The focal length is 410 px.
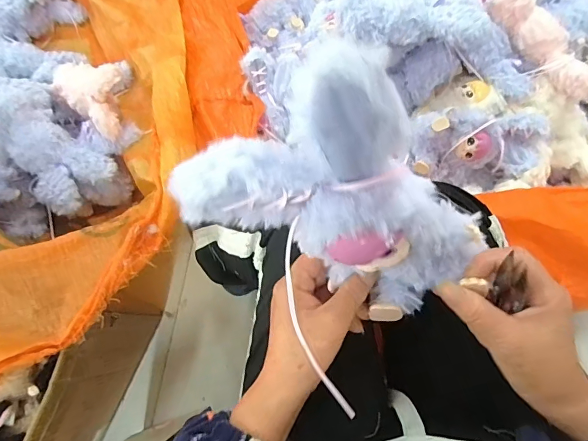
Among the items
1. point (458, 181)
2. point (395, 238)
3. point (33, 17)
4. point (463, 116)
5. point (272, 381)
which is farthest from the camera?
point (33, 17)

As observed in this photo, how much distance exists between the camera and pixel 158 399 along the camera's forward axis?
0.747m

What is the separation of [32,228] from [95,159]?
199mm

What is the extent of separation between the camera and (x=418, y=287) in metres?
0.312

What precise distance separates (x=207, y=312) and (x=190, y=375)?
0.381 ft

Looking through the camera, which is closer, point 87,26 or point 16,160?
point 16,160

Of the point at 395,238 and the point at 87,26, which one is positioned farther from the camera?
the point at 87,26

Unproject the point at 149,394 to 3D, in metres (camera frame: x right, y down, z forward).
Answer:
(-0.265, 0.319, 0.747)

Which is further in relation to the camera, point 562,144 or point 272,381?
point 562,144

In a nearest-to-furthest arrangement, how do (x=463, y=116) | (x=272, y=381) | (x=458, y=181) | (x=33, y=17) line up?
(x=272, y=381), (x=463, y=116), (x=458, y=181), (x=33, y=17)

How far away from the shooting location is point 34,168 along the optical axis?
2.311 ft

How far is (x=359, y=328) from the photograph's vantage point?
326 mm

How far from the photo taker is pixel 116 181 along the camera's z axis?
77.2 centimetres

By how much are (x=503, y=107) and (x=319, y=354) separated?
0.602 m

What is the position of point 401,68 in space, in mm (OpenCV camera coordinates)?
(192, -273, 730)

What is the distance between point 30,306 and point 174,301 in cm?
32.3

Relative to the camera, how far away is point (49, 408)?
1.589ft

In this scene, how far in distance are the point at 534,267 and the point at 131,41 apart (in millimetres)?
819

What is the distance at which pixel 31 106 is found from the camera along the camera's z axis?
0.704 meters

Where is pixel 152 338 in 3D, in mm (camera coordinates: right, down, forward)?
(-267, 223, 770)

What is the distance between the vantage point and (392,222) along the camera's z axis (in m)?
0.246

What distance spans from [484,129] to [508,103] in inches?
4.35

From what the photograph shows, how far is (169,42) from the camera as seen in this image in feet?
2.142
